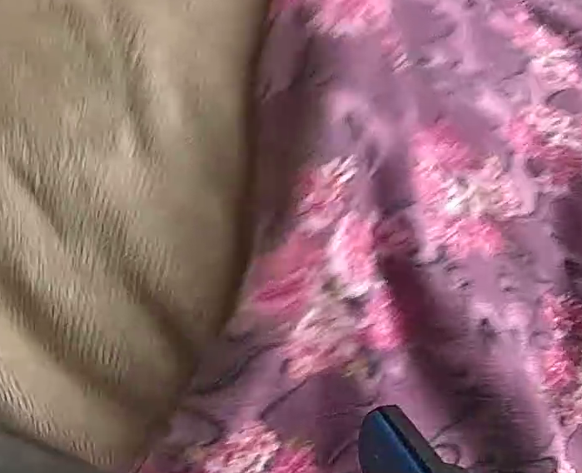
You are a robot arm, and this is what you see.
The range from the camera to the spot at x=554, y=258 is 19.2 cm.
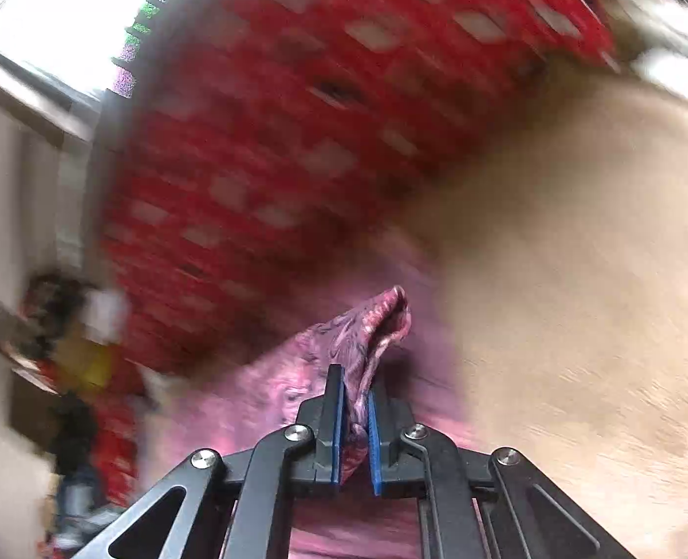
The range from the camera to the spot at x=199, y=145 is 27.2 cm.
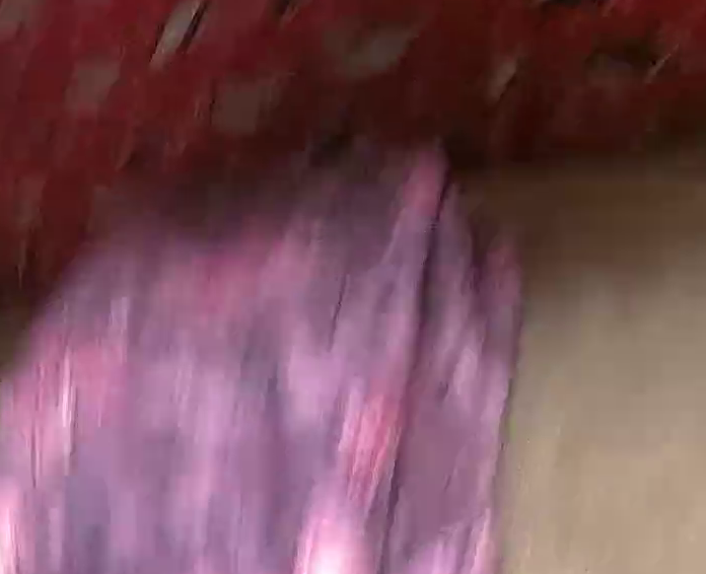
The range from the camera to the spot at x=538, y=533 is 13.5 cm.
